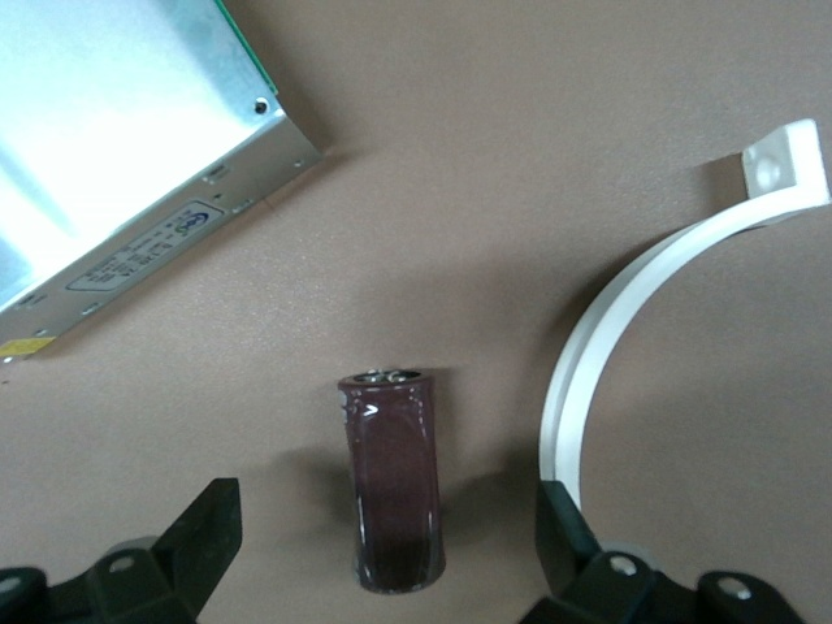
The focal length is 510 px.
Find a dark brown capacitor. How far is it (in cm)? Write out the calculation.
Position in the image: (393, 488)
Edge pixels: (353, 484), (437, 479)
Apparent size = √((437 - 353)² + (484 - 479)²) = 84 px
Physical size ≈ 2.5 cm
Distance from the camera = focal length × physical size / apparent size = 510 × 2.5 / 84 = 15.2 cm
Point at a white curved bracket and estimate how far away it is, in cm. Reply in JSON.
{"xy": [601, 328], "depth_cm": 14.1}
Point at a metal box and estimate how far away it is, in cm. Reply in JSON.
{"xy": [118, 170], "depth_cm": 13.4}
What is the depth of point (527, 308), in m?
0.167
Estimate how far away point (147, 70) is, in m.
0.133
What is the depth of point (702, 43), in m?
0.162
